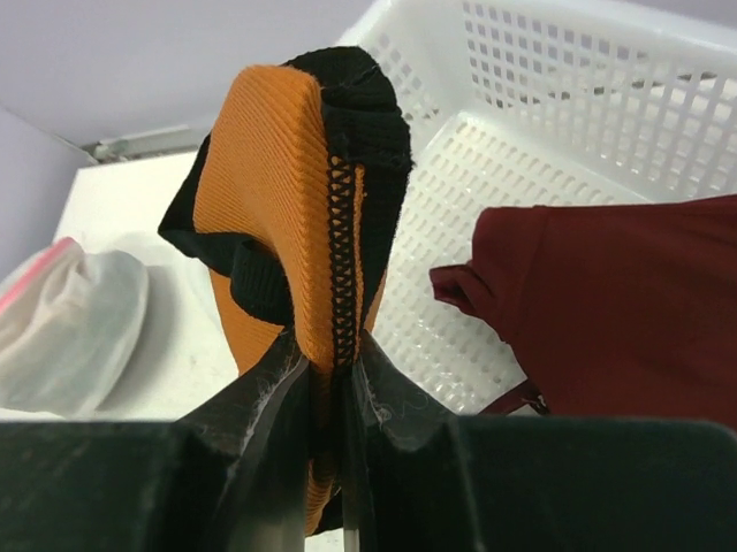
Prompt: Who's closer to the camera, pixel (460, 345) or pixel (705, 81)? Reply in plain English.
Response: The nearer one is pixel (705, 81).

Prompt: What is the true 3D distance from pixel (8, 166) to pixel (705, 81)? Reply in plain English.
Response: Estimated: 71.1 cm.

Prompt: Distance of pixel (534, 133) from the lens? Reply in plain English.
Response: Depth: 35.4 cm.

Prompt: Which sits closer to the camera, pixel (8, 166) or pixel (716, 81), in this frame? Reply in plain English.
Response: pixel (716, 81)

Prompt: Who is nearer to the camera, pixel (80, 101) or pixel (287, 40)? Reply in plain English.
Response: Pixel (287, 40) is in front.

